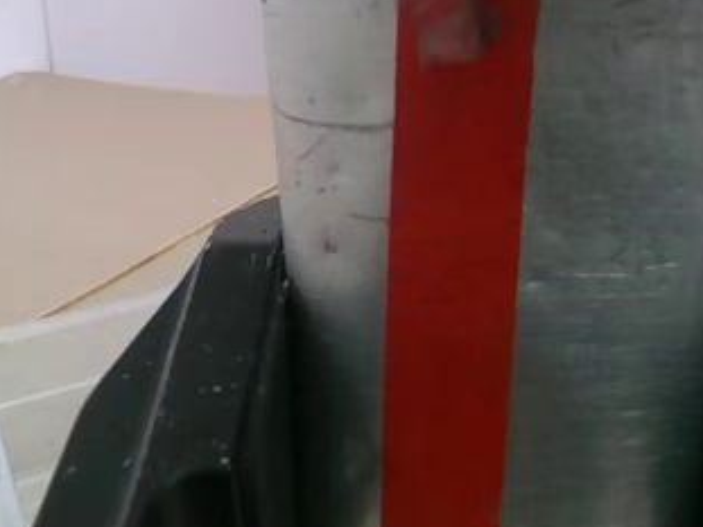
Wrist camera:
### So is the spot at (679, 376) further from the camera than 2.8 cm, would you say?
yes

### How far is the spot at (301, 403) from where the picture was taken? Use cm. Leave out the unit.
7.7

### Please tell me the depth of the spot at (670, 39) as seen from the camera. Use cm. Leave out the unit.
5.8

### How long would a straight line from the spot at (670, 39) to the spot at (204, 297) be? Use cm. Leave out the unit.
4.0

### Tell me the distance from the viewpoint to the spot at (245, 288). Use cm. Leave out the unit.
7.3

### The spot at (301, 12) — depth? Use cm. Leave out the unit.
6.4

### Looking at this photo, what's the depth of the spot at (204, 297)? Use cm. Leave out the unit.
7.2

